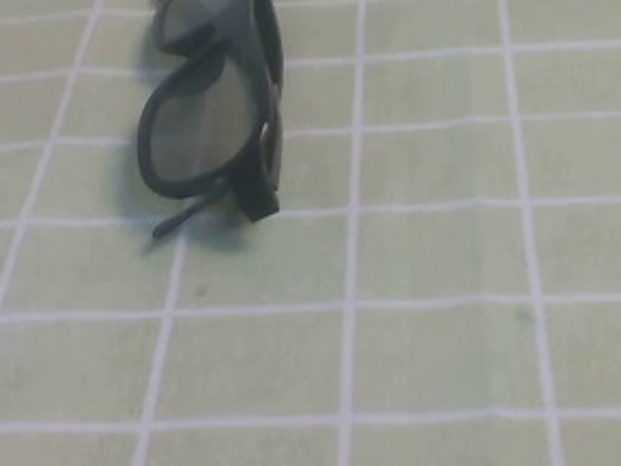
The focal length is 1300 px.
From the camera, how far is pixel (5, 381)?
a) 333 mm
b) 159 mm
a
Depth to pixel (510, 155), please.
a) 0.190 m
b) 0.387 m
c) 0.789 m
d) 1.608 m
b
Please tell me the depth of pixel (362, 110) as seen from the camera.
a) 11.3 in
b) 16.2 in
b
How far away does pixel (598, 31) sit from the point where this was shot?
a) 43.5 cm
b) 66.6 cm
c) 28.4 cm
a
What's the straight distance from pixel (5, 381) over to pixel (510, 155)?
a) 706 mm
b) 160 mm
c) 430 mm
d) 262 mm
b
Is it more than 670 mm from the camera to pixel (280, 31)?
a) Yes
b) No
b
